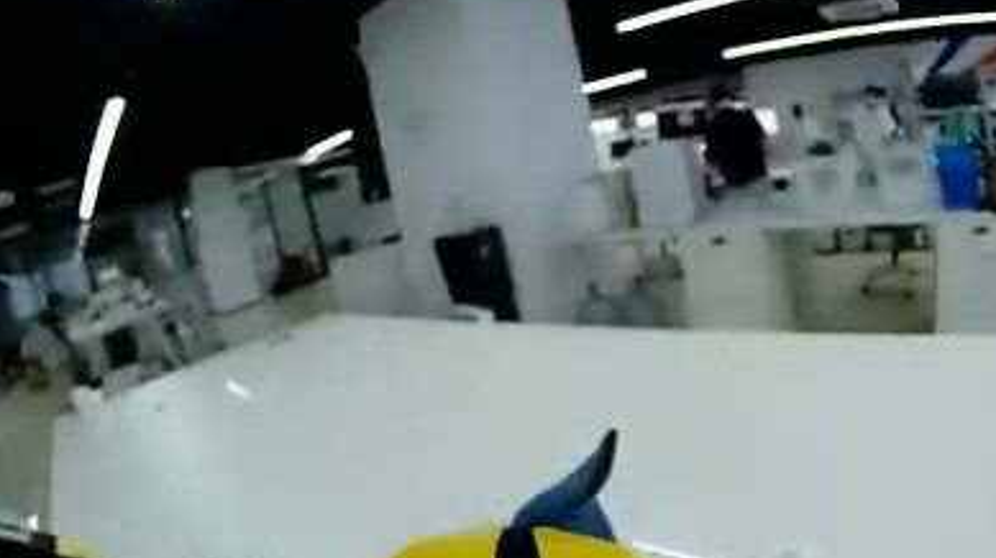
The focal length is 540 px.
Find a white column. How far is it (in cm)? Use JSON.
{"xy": [469, 57], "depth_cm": 285.3}
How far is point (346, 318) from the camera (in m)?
1.909
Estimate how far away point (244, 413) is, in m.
1.101
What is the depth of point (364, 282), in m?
2.598
